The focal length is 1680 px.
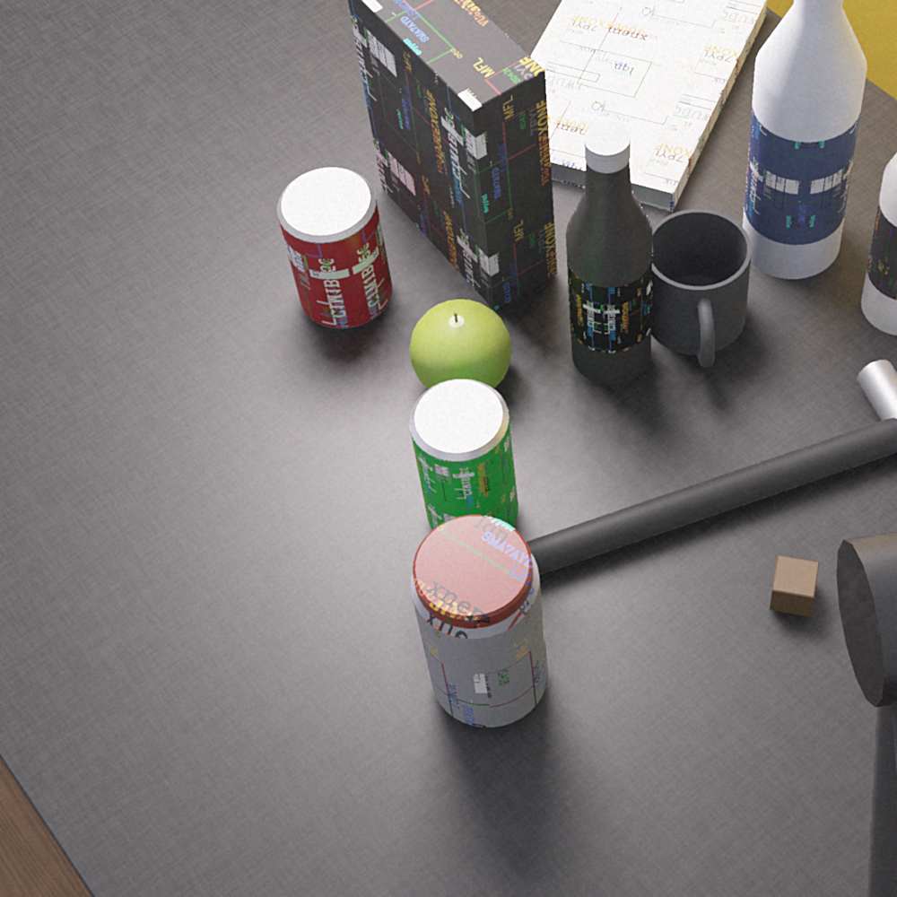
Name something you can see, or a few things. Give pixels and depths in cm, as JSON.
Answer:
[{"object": "bottle", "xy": [609, 265], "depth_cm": 114.9}, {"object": "mug", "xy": [699, 262], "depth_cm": 129.5}]

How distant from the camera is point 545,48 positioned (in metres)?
1.438

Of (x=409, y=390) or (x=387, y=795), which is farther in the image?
(x=409, y=390)

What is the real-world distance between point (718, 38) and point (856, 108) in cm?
28.2

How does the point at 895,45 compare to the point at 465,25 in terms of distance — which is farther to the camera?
the point at 895,45

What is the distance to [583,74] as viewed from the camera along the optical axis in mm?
1417

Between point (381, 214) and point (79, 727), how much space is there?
0.488 meters

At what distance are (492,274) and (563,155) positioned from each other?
0.151 meters

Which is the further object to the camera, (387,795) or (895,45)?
(895,45)

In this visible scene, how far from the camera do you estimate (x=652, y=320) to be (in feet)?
4.164

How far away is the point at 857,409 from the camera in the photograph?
123.1 centimetres

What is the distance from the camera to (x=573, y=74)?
1418 mm

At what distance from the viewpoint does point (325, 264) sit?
124.7 cm

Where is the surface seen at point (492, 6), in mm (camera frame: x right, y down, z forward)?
(39, -395, 1506)

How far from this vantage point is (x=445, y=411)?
111.4cm

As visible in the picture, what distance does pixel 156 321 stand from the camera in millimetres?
1338

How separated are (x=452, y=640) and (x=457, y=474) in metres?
0.137

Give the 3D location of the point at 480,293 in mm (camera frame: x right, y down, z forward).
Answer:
(25, -121, 1320)
